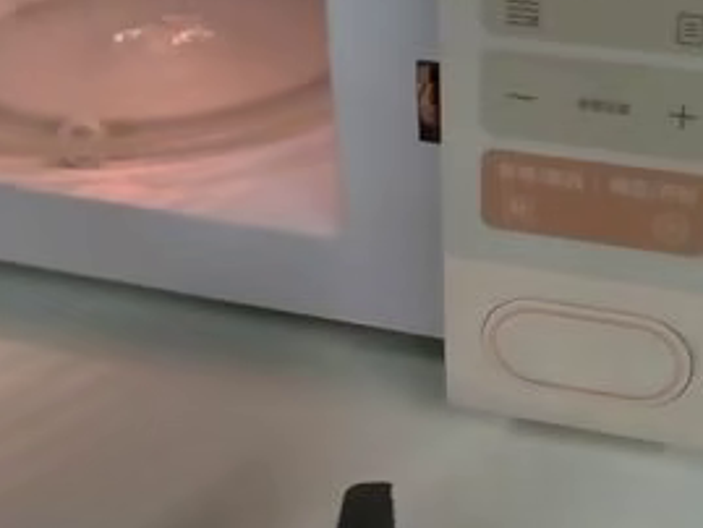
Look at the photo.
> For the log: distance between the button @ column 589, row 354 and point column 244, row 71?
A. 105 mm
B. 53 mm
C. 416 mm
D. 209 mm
D.
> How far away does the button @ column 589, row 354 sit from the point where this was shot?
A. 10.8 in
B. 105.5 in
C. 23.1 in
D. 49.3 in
A.
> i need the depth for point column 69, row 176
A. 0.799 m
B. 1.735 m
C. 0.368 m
C.
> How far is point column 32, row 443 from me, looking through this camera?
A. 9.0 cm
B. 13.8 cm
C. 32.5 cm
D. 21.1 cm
C.
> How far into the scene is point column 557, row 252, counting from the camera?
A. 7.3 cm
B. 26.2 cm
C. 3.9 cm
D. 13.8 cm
B.
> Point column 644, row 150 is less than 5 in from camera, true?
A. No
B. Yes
A.
